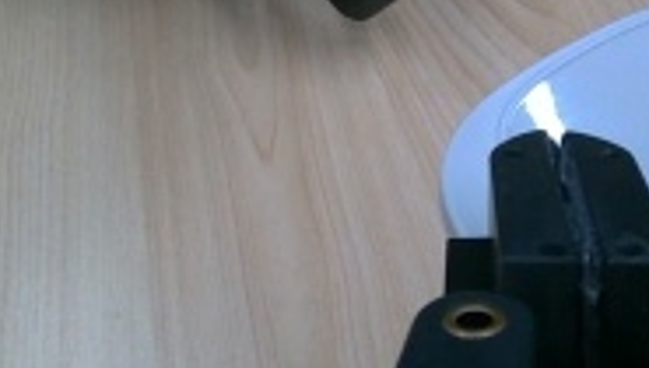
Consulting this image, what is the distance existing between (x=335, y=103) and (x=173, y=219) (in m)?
0.073

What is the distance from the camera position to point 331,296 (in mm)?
246

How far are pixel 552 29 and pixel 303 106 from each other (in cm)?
11.2

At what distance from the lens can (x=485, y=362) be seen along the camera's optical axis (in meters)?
0.066

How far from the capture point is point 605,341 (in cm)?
7.7

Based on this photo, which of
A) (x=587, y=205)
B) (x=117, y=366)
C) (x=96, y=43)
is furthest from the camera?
(x=96, y=43)

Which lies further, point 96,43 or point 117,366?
point 96,43

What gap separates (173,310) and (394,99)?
111mm

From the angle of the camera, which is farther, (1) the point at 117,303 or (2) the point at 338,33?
(2) the point at 338,33

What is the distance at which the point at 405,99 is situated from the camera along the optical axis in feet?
0.973

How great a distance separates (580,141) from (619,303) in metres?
0.042

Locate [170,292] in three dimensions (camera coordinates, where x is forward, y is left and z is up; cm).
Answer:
(25.4, 4.6, -3.3)

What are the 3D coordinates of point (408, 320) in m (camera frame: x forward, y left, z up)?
(0.238, -0.027, -0.042)

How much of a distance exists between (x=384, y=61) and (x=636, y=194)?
229mm

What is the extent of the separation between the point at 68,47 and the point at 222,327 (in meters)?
0.149

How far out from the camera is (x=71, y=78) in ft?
1.046

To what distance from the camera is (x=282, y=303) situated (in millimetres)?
247

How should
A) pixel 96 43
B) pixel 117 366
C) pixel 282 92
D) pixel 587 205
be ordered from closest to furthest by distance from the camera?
1. pixel 587 205
2. pixel 117 366
3. pixel 282 92
4. pixel 96 43

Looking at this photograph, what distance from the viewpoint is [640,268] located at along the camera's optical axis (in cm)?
7.6

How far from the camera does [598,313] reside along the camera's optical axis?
0.253ft

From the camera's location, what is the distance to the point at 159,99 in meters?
0.308

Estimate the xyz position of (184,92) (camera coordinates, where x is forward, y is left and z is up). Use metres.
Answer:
(0.308, 0.052, 0.035)
